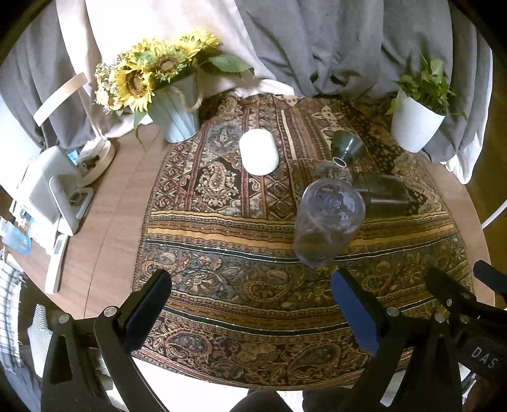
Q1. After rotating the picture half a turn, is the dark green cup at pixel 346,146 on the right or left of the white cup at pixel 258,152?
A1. left

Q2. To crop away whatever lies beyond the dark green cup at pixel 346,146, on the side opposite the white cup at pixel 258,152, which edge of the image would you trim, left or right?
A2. right

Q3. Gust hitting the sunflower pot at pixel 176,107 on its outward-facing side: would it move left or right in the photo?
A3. right

